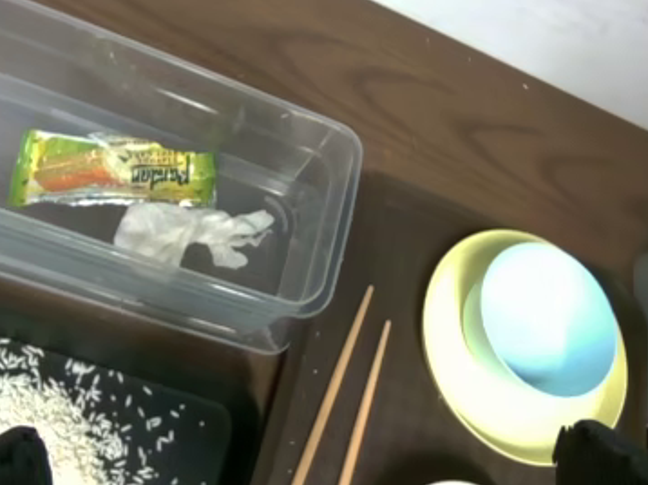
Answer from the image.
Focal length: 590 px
<question>what sideways move puts the gripper in line with the yellow-green snack wrapper?</question>
<answer>Left 0.14 m</answer>
<question>Does the end effector need a leftward or rightward shift to align with the white napkin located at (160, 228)?</question>
<answer>Left</answer>
<question>How far is the yellow-green snack wrapper in front of your fingers, counting only the direction they point?</question>
<answer>About 0.32 m</answer>
